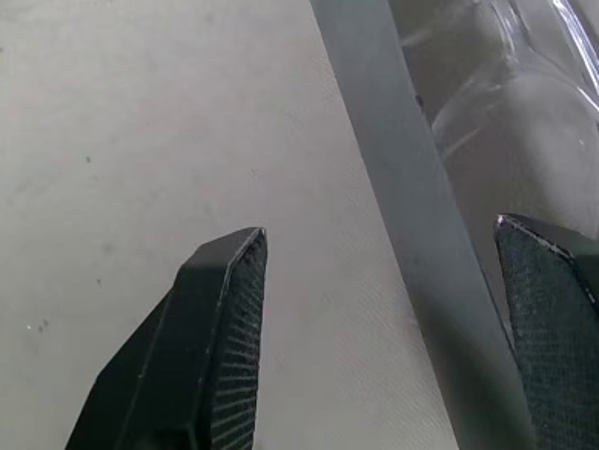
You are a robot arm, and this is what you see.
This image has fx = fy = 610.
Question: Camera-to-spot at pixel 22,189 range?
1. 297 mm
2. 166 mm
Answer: 2

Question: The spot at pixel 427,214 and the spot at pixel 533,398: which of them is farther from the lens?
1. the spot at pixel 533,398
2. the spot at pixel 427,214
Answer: 2

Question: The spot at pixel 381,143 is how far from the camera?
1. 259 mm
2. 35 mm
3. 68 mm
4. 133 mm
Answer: 4

